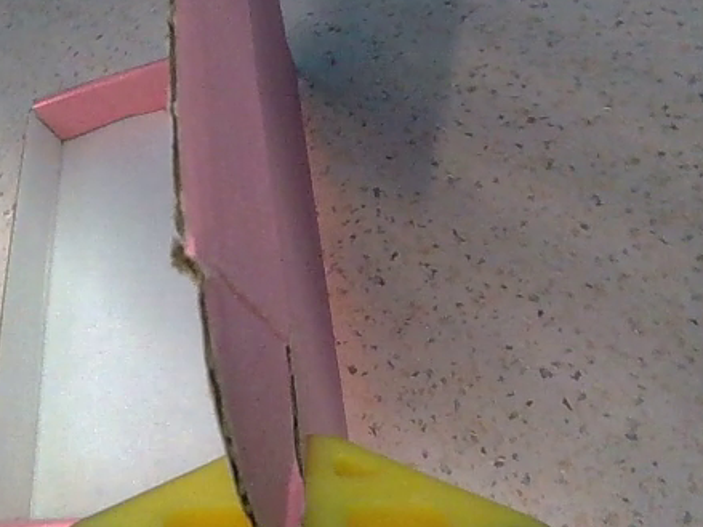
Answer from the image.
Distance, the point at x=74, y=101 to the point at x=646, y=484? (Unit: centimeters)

About 28.9 cm

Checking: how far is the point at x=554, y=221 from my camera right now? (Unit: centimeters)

About 23.8 cm

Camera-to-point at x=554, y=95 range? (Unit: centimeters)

About 25.1 cm

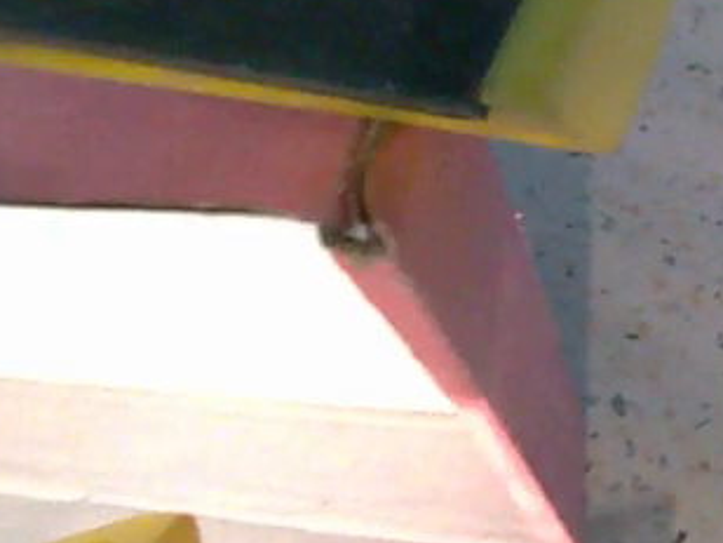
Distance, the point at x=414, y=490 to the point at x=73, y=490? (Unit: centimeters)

About 8.0 cm

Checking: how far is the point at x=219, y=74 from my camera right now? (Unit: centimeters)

About 4.6 cm

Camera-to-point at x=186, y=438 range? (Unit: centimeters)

About 21.8 cm

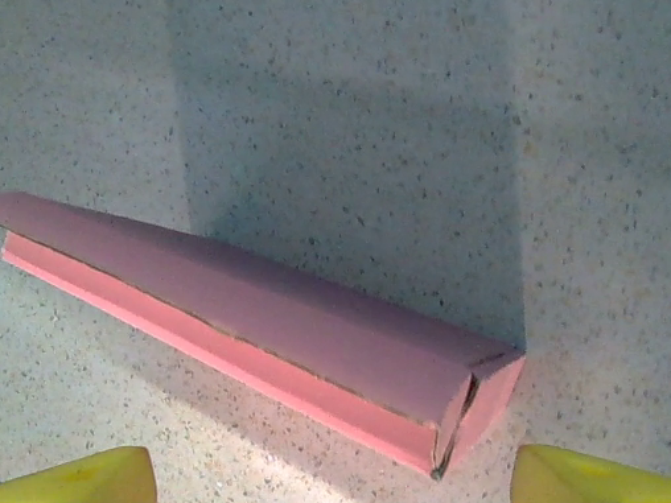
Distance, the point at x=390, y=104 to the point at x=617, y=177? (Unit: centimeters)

About 11.9 cm

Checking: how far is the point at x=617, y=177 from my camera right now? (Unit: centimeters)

About 23.6 cm

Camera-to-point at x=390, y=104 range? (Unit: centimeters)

About 28.7 cm

